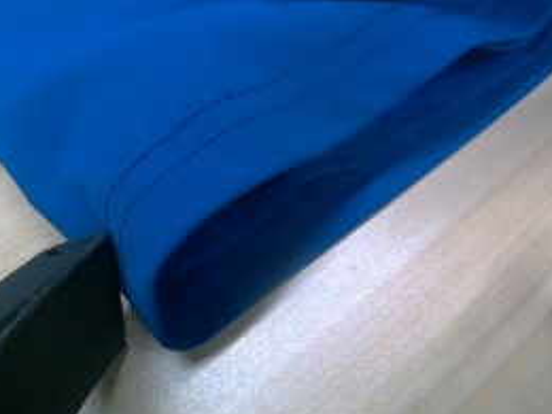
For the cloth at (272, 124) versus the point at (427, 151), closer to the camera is the cloth at (272, 124).
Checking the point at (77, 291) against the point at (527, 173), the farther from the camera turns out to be the point at (527, 173).
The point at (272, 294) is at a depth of 103 millimetres.
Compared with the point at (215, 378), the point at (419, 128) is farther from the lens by 26 millimetres.
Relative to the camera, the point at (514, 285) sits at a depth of 102 millimetres.
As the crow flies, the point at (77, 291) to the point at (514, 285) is 90 millimetres.
